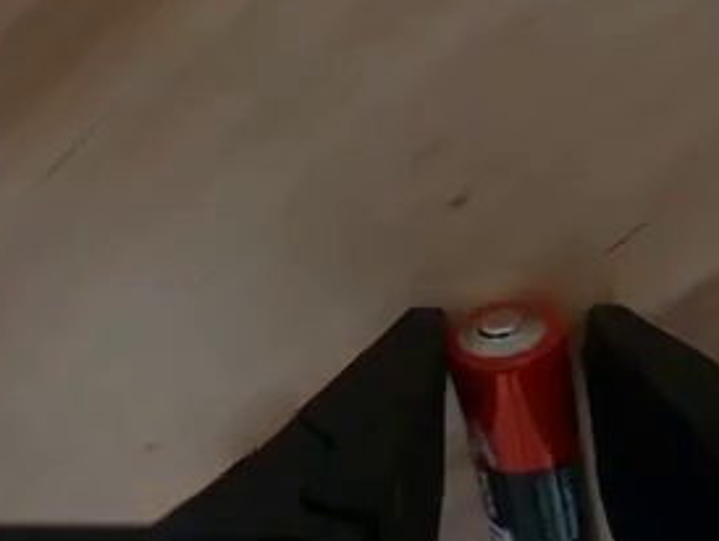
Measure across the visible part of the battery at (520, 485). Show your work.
True size ~ 1.2 cm
Edge pixels: (481, 491), (583, 477)
Size in pixels = sqrt((583 - 481)**2 + (491 - 477)**2) = 103 px
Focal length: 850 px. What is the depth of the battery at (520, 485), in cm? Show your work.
Depth = focal length * true size / size in pixels = 850 * 1.2 / 103 = 9.9 cm
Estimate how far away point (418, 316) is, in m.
0.098
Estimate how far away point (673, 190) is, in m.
0.094
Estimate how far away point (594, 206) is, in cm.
9.5
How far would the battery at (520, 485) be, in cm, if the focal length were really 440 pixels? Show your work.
Depth = focal length * true size / size in pixels = 440 * 1.2 / 103 = 5.1 cm
